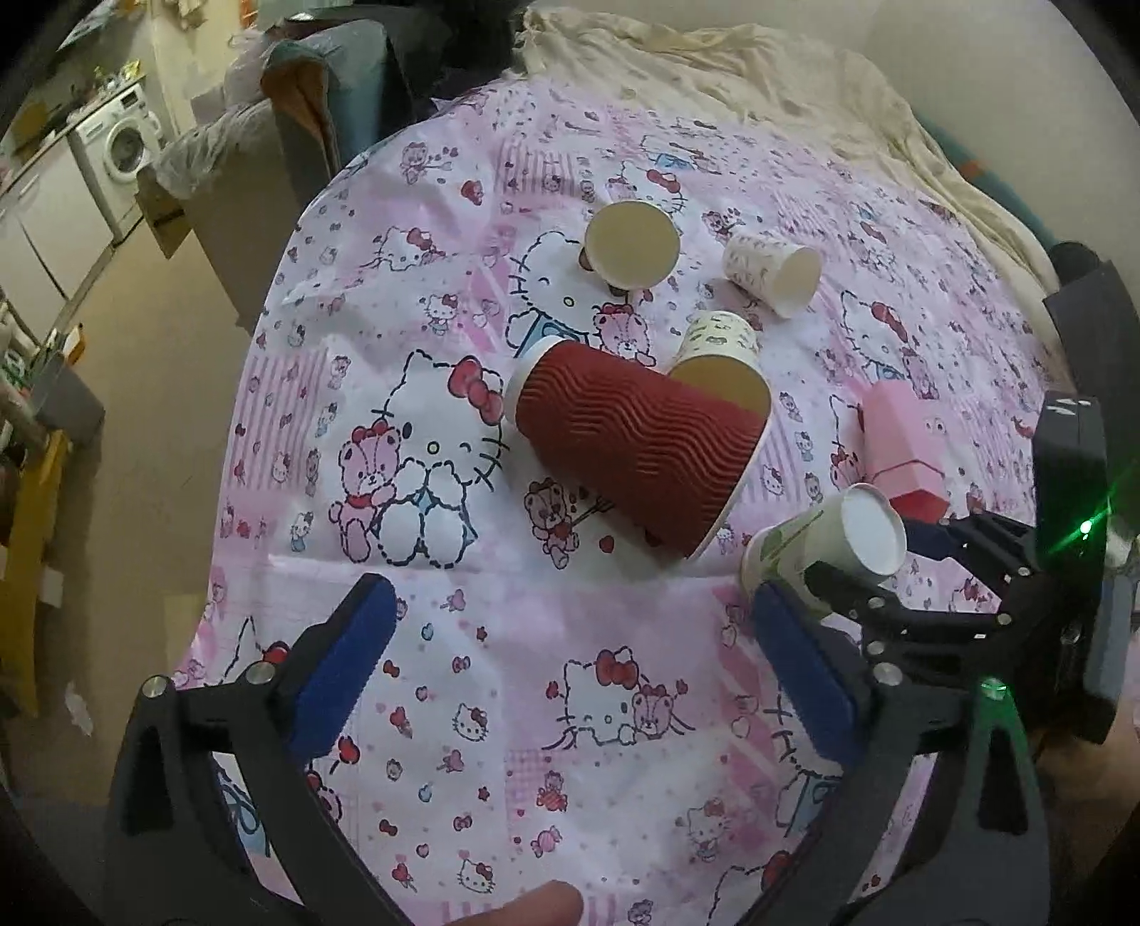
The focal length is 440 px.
Query: Rotating the picture 90 degrees counterclockwise, which would sit farther left, the white cup near [781, 271] or the pink cup near [904, 454]?
Result: The white cup.
Query: Should the camera swing left or right to carry the pink cup near [904, 454] away from the centre of the view?
Result: Left.
